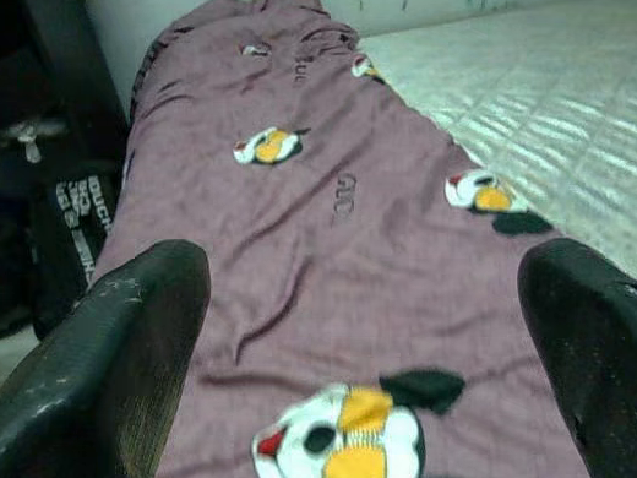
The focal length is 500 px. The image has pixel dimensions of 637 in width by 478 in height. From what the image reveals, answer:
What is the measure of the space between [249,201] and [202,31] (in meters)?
0.71

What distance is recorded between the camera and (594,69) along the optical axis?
0.83m

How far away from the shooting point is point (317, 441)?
295 millimetres

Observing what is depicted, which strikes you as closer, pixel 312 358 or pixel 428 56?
pixel 312 358

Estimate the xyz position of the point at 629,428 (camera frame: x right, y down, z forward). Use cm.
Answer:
(4.2, 2.5, 6.5)

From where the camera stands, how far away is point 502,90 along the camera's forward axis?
81.2 cm

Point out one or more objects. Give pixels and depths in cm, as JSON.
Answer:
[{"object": "blanket", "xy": [331, 253], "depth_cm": 45.2}]

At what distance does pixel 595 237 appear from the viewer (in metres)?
0.45

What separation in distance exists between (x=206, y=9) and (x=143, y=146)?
1.810 ft

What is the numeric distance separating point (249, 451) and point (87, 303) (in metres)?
0.26

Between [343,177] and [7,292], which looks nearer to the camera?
[343,177]

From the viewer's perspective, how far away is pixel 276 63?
97.2 cm

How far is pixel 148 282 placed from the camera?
0.08m

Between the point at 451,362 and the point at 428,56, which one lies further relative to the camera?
the point at 428,56

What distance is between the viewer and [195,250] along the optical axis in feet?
0.33

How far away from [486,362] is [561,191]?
0.29 metres

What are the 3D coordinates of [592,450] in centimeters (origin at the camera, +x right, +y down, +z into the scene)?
(4.2, 3.2, 7.4)

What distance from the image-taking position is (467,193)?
503 millimetres
